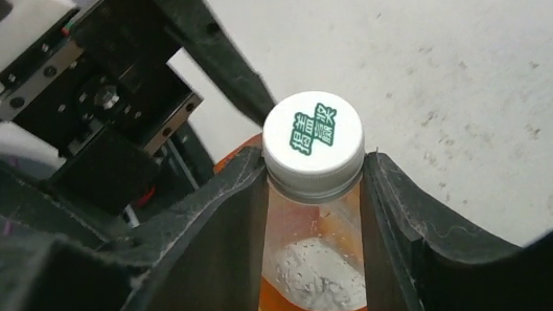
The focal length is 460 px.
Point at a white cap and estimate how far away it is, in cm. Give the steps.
Position in the image: (312, 132)
Endpoints: (310, 92), (316, 203)
Apparent size = √((316 − 310)² + (203 − 92)²) = 111 px
Real size ≈ 3.1 cm
Depth = focal length × real size / apparent size = 460 × 3.1 / 111 = 12.8 cm
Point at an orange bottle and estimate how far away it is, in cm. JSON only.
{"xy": [312, 300], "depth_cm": 15.4}
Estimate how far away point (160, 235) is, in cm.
7.6
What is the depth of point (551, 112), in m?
0.578
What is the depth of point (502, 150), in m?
0.566
